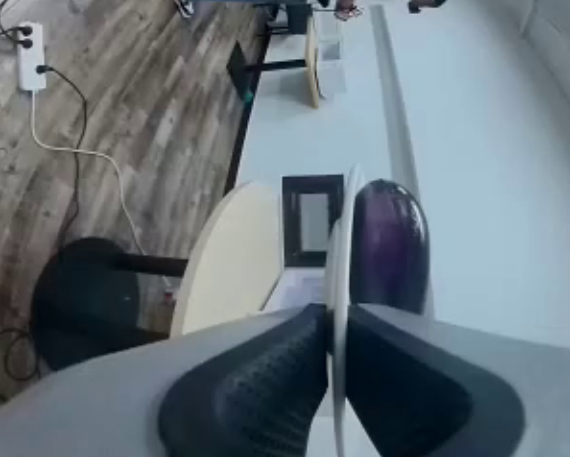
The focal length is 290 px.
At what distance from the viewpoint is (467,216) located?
1.717 metres

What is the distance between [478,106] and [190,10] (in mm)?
2396

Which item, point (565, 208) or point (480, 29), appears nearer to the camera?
point (565, 208)

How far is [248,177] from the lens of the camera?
2.346 metres

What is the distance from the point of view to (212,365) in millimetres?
77

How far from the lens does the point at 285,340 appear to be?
90 millimetres

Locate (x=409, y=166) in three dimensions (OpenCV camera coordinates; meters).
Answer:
(0.958, -0.463, 2.056)

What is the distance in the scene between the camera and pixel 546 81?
1.879 meters

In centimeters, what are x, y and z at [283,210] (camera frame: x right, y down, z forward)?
(-0.8, -6.8, 111.1)

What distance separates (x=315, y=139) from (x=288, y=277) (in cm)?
157.9

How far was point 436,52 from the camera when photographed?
229.7 centimetres

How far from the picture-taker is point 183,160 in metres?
1.763

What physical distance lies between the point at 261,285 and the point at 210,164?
1395mm

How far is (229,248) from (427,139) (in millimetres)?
1920

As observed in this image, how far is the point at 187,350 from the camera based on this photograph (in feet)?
0.276

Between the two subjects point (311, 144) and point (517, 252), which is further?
point (311, 144)

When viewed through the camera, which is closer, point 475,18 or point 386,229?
point 386,229

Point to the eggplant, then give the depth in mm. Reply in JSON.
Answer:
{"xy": [386, 237], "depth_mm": 129}
